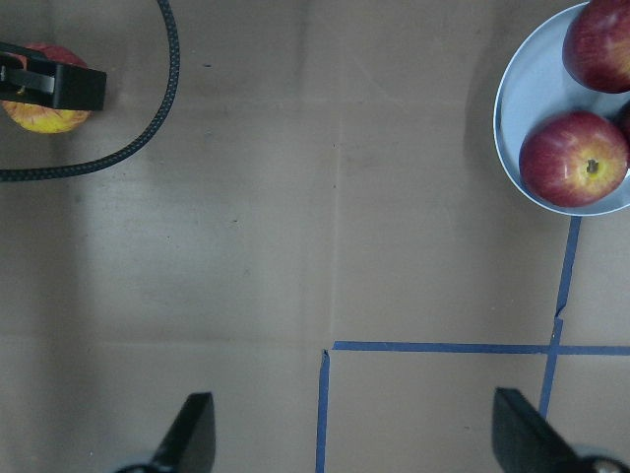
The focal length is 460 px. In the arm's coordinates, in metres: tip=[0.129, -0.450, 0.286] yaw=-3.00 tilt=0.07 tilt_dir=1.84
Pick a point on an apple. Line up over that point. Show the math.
Apple: pixel (574, 157)
Going straight down, the gripper lands at: (328, 245)
Error right in the picture ≈ 0.193 m
Error up in the picture ≈ 0.080 m
Picture right, in the arm's axes = (cos(yaw), sin(yaw)) = (cos(-3.00), sin(-3.00)) = (-0.990, -0.141)
Picture up, in the arm's axes = (-sin(yaw), cos(yaw)) = (0.141, -0.990)
Move = error right × picture right + error up × picture up = 0.193 × (-0.990, -0.141) + 0.080 × (0.141, -0.990) = (-0.180, -0.106) m
Target = tip + move = (0.129, -0.450) + (-0.180, -0.106) = (-0.051, -0.556) m
Length of the move = √((-0.180)² + (-0.106)²) = 0.209 m
Lined up before the move (within 0.02 m)? 0.209 ≥ 0.02, so no
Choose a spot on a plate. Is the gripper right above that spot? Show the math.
Plate: pixel (536, 88)
Going straight down, the gripper lands at: (328, 245)
Error right in the picture ≈ 0.188 m
Error up in the picture ≈ 0.140 m
Picture right, in the arm's axes = (cos(yaw), sin(yaw)) = (cos(-3.00), sin(-3.00)) = (-0.990, -0.141)
Picture up, in the arm's axes = (-sin(yaw), cos(yaw)) = (0.141, -0.990)
Move = error right × picture right + error up × picture up = 0.188 × (-0.990, -0.141) + 0.140 × (0.141, -0.990) = (-0.166, -0.165) m
Target = tip + move = (0.129, -0.450) + (-0.166, -0.165) = (-0.037, -0.615) m
Length of the move = √((-0.166)² + (-0.165)²) = 0.234 m
Lined up (within 0.02 m)? 0.234 ≥ 0.02, so no
